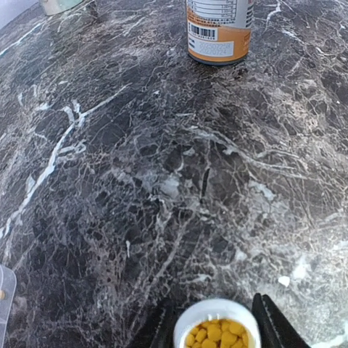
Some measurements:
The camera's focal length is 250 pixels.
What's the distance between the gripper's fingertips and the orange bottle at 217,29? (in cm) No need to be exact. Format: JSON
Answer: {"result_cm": 17}
